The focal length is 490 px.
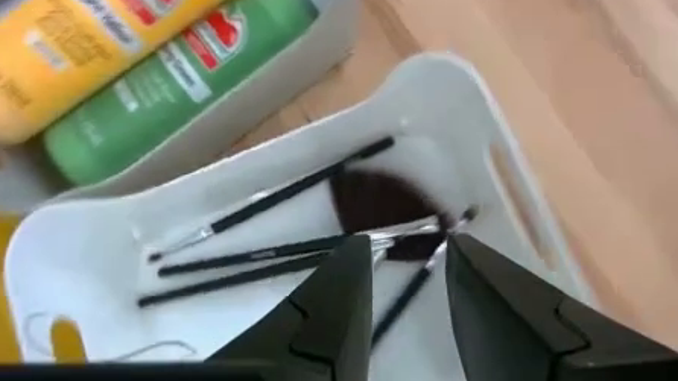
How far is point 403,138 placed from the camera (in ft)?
0.849

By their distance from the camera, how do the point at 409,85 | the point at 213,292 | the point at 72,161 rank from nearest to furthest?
the point at 409,85 < the point at 72,161 < the point at 213,292

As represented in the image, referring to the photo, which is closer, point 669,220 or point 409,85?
point 409,85

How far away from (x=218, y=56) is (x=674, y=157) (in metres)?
0.237

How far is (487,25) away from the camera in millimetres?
273

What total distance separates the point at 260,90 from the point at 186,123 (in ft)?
0.125

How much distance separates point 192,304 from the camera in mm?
259

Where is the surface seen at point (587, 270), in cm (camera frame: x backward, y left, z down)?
(-24.3, -12.6, 4.1)

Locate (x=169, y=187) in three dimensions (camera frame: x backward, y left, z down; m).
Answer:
(-0.218, 0.073, -0.001)

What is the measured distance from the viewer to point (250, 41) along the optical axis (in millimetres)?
230

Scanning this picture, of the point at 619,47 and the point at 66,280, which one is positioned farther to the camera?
the point at 619,47

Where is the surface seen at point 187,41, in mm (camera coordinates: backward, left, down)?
(-231, 69, -68)

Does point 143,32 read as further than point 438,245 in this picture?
No

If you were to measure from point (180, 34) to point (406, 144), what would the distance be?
122 mm

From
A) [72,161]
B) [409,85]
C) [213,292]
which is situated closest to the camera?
[409,85]

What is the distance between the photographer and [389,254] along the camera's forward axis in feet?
0.811

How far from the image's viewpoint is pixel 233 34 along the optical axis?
0.230 meters

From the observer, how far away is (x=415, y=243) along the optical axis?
9.66 inches

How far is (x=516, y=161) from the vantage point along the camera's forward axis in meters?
0.177

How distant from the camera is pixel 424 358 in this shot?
0.240m

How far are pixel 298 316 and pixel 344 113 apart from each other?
150mm

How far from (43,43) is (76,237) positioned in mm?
80

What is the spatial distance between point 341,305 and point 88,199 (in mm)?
167
